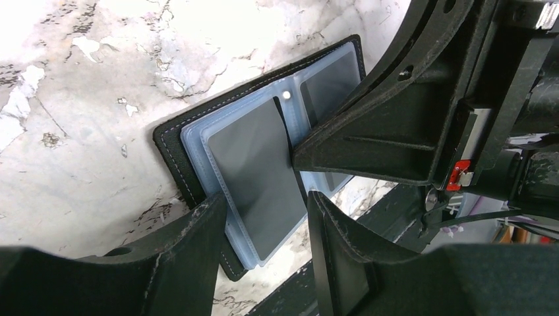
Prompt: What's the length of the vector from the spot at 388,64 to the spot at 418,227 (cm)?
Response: 25.7 cm

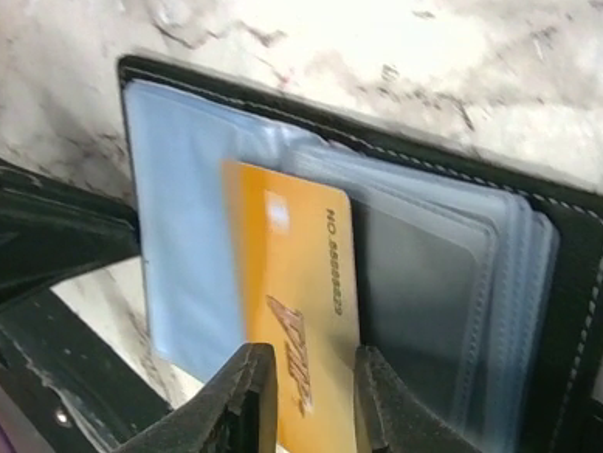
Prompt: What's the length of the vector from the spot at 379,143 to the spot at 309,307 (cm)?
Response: 4.6 cm

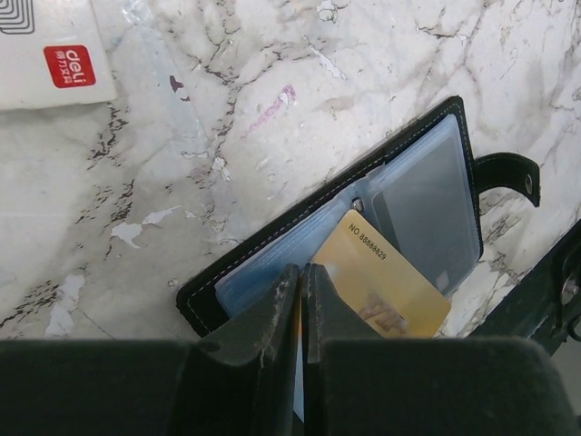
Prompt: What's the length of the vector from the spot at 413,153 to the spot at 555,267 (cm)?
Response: 22.1 cm

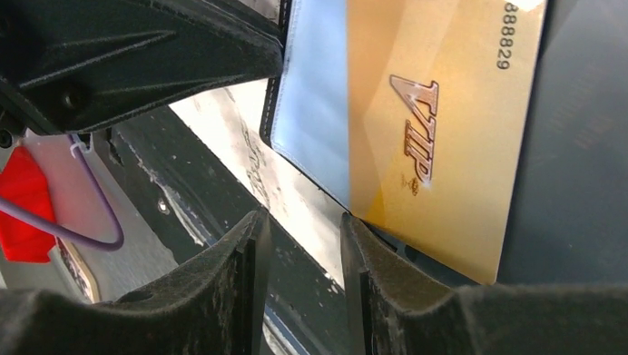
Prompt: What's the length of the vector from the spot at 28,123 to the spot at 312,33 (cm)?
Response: 9.9 cm

